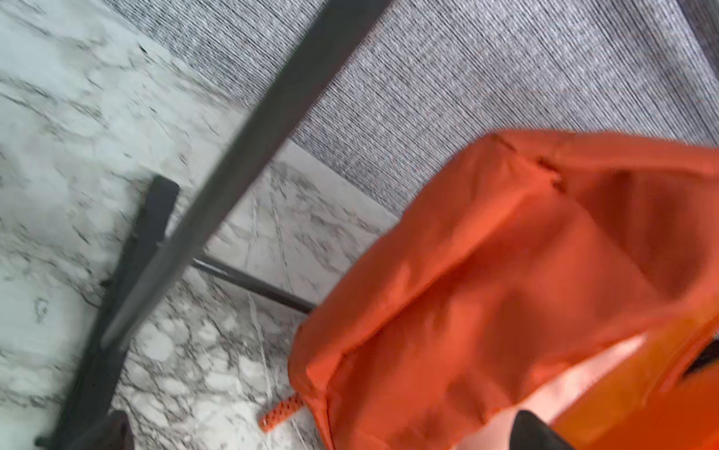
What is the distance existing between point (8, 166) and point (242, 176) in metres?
0.26

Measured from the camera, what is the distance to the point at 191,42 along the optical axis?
47.2cm

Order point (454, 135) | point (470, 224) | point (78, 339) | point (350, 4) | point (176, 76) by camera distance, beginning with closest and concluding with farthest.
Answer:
point (350, 4)
point (470, 224)
point (78, 339)
point (176, 76)
point (454, 135)

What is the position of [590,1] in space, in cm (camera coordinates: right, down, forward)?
(27.3, -25.2, 48.6)

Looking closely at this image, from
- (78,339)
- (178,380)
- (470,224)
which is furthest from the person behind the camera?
(178,380)

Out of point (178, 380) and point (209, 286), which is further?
point (209, 286)

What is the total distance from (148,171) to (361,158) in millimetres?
347

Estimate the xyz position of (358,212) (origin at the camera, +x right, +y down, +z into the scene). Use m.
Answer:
(-0.005, -0.019, 0.578)

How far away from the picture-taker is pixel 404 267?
17.6 centimetres

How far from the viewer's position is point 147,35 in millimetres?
433

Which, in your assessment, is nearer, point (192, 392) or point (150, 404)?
point (150, 404)

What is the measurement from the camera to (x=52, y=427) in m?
0.21

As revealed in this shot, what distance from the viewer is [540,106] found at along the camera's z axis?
1.904 feet

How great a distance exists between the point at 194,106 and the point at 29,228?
232 mm

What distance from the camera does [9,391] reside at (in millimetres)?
206

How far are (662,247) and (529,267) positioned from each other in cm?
4.4

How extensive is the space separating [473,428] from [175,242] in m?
0.17

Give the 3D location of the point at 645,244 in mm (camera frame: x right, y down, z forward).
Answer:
(107, 6, 159)

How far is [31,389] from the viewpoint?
0.21m

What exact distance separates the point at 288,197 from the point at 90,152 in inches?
8.89

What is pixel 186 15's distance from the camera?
0.45m

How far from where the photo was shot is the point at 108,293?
26.2 cm

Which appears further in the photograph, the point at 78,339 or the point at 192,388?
the point at 192,388
